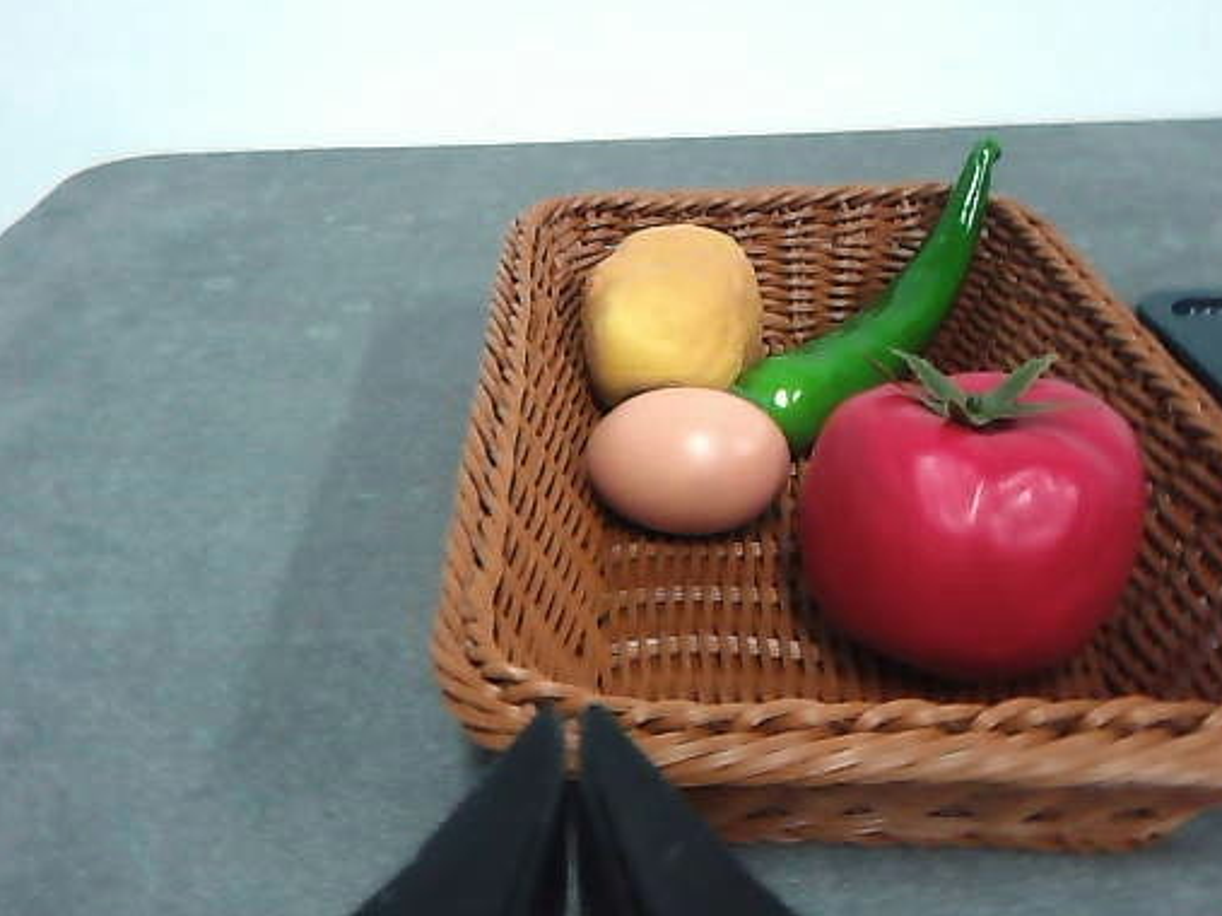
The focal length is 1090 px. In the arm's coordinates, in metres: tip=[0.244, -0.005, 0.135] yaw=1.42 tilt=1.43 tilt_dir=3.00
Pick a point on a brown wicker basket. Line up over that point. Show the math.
Brown wicker basket: pixel (533, 623)
Where the gripper would land: below the image
Offset right in the image ≈ -0.012 m
Offset up in the image ≈ 0.113 m
Image right, in the arm's axes = (cos(yaw), sin(yaw)) = (cos(1.42), sin(1.42)) = (0.150, 0.989)
Image up, in the arm's axes = (-sin(yaw), cos(yaw)) = (-0.989, 0.150)
Move = offset right · image right + offset up · image up = -0.012 · (0.150, 0.989) + 0.113 · (-0.989, 0.150) = (-0.114, 0.005) m
New position = tip + move = (0.244, -0.005) + (-0.114, 0.005) = (0.130, 0.000) m
Length of the move = √((-0.114)² + 0.005²) = 0.114 m
Lined up before the move (within 0.02 m)? 0.114 ≥ 0.02, so no
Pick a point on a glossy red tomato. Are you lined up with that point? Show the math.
Glossy red tomato: pixel (970, 519)
Where the gripper would land: below the image
Offset right in the image ≈ 0.083 m
Offset up in the image ≈ 0.110 m
Image right, in the arm's axes = (cos(yaw), sin(yaw)) = (cos(1.42), sin(1.42)) = (0.150, 0.989)
Image up, in the arm's axes = (-sin(yaw), cos(yaw)) = (-0.989, 0.150)
Move = offset right · image right + offset up · image up = 0.083 · (0.150, 0.989) + 0.110 · (-0.989, 0.150) = (-0.096, 0.099) m
New position = tip + move = (0.244, -0.005) + (-0.096, 0.099) = (0.148, 0.094) m
Length of the move = √((-0.096)² + 0.099²) = 0.138 m
Lined up (within 0.02 m)? 0.138 ≥ 0.02, so no
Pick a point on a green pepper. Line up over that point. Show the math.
Green pepper: pixel (880, 329)
Where the gripper would land: below the image
Offset right in the image ≈ 0.102 m
Offset up in the image ≈ 0.261 m
Image right, in the arm's axes = (cos(yaw), sin(yaw)) = (cos(1.42), sin(1.42)) = (0.150, 0.989)
Image up, in the arm's axes = (-sin(yaw), cos(yaw)) = (-0.989, 0.150)
Move = offset right · image right + offset up · image up = 0.102 · (0.150, 0.989) + 0.261 · (-0.989, 0.150) = (-0.243, 0.140) m
New position = tip + move = (0.244, -0.005) + (-0.243, 0.140) = (0.001, 0.135) m
Length of the move = √((-0.243)² + 0.140²) = 0.280 m
Lined up before the move (within 0.02 m)? 0.280 ≥ 0.02, so no
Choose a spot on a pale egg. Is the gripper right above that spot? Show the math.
Pale egg: pixel (688, 459)
Where the gripper would land: below the image
Offset right in the image ≈ 0.029 m
Offset up in the image ≈ 0.177 m
Image right, in the arm's axes = (cos(yaw), sin(yaw)) = (cos(1.42), sin(1.42)) = (0.150, 0.989)
Image up, in the arm's axes = (-sin(yaw), cos(yaw)) = (-0.989, 0.150)
Move = offset right · image right + offset up · image up = 0.029 · (0.150, 0.989) + 0.177 · (-0.989, 0.150) = (-0.171, 0.055) m
New position = tip + move = (0.244, -0.005) + (-0.171, 0.055) = (0.073, 0.050) m
Length of the move = √((-0.171)² + 0.055²) = 0.180 m
Lined up (within 0.02 m)? 0.180 ≥ 0.02, so no
